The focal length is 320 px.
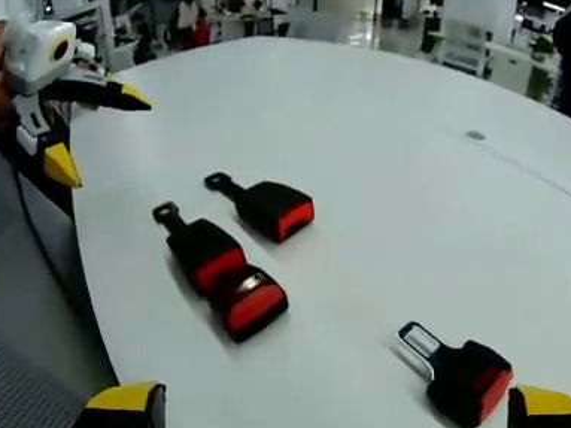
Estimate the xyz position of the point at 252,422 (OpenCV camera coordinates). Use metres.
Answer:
(-0.026, 0.136, 0.175)

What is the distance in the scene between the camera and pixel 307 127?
1.725ft

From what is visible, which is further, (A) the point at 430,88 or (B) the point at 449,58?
(B) the point at 449,58

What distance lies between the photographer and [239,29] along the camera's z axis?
14.192 feet

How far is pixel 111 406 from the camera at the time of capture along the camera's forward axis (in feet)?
0.271

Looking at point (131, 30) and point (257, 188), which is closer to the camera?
point (257, 188)

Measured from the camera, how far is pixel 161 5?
4.522 meters

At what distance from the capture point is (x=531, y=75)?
189.9cm

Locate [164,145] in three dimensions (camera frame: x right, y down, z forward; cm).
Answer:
(-21.2, -12.1, 51.7)

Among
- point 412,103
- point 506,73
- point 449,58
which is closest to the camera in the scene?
point 412,103

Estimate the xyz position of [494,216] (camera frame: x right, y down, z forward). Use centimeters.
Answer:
(24.6, 0.0, 31.6)

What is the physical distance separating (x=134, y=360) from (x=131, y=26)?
20.181 ft

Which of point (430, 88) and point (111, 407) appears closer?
point (111, 407)

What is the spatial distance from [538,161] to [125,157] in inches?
28.75

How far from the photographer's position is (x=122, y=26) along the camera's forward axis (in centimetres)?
438.6

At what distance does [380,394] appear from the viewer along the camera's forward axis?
182 mm

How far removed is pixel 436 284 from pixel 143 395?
0.800 feet

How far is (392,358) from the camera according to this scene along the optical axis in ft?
0.664

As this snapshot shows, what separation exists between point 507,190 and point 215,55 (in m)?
1.299

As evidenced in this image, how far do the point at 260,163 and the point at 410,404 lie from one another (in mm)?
347

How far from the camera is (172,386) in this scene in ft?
0.645

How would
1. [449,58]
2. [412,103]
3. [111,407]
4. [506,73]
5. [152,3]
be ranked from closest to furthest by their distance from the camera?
[111,407] → [412,103] → [506,73] → [449,58] → [152,3]

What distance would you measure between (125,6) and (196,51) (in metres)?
4.688
